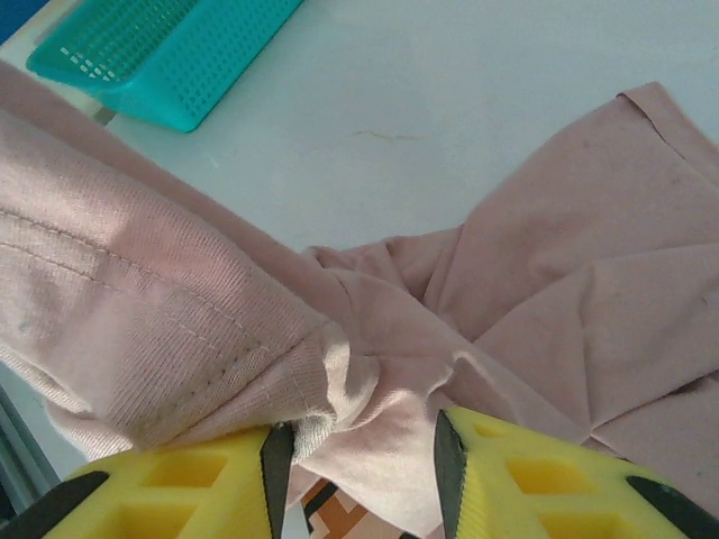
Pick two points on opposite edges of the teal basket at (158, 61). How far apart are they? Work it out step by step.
True span ≈ 27.1 cm
Edge pixels: (27, 66), (247, 66)
Apparent span = 247 − 27 = 220 px
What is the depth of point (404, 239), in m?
0.337
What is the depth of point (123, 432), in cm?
7.0
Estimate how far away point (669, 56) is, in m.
0.357
